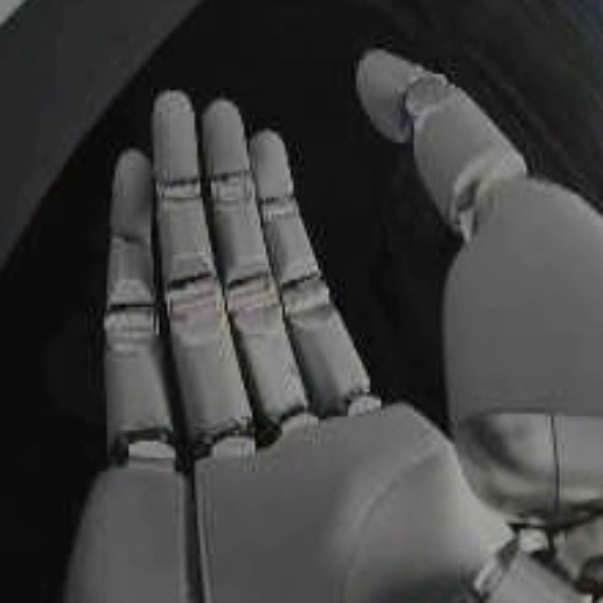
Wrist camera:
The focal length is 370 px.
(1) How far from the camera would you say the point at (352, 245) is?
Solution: The point at (352, 245) sits about 0.601 metres away.
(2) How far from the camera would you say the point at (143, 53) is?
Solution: The point at (143, 53) sits about 0.242 metres away.
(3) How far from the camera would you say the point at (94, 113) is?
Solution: The point at (94, 113) sits about 0.227 metres away.
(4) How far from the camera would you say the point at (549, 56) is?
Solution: The point at (549, 56) sits about 0.955 metres away.
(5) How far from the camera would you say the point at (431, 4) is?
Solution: The point at (431, 4) sits about 0.782 metres away.
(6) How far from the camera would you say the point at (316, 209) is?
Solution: The point at (316, 209) sits about 0.589 metres away.
